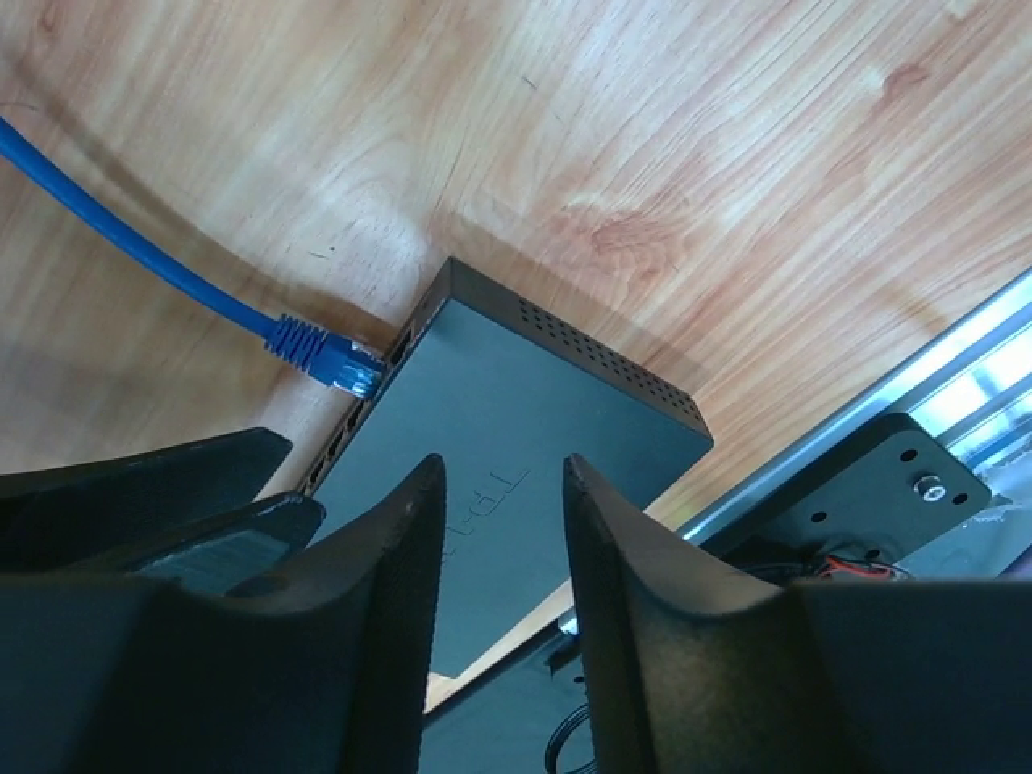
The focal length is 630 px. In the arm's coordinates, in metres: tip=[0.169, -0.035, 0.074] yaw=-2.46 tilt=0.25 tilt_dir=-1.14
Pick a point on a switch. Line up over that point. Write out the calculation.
Switch: pixel (532, 436)
Where the gripper would land: (497, 381)
Gap right in the image ≈ 0.010 m
Gap up in the image ≈ -0.021 m
Image right, in the arm's axes = (cos(yaw), sin(yaw)) = (cos(-2.46), sin(-2.46)) = (-0.777, -0.630)
Image up, in the arm's axes = (-sin(yaw), cos(yaw)) = (0.630, -0.777)
Move = gap right × image right + gap up × image up = 0.010 × (-0.777, -0.630) + (-0.021) × (0.630, -0.777) = (-0.021, 0.010) m
Goal = tip + move = (0.169, -0.035) + (-0.021, 0.010) = (0.148, -0.025) m
Distance to move = √((-0.021)² + 0.010²) = 0.023 m
Lined up before moving (within 0.02 m)? 0.023 ≥ 0.02, so no
